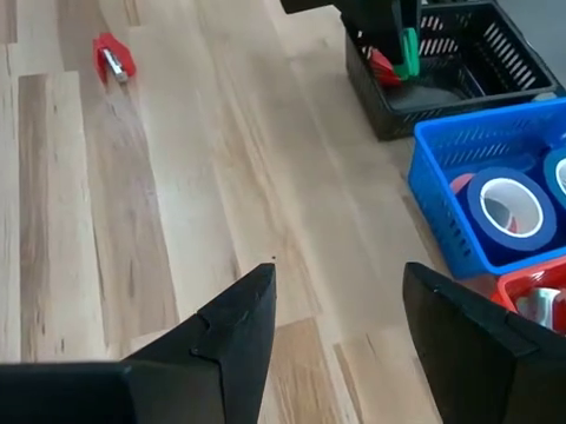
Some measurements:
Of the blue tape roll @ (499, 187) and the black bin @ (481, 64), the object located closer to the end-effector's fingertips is the blue tape roll.
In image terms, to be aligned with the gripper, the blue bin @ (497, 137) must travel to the left.
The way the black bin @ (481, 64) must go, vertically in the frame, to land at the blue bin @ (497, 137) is down.
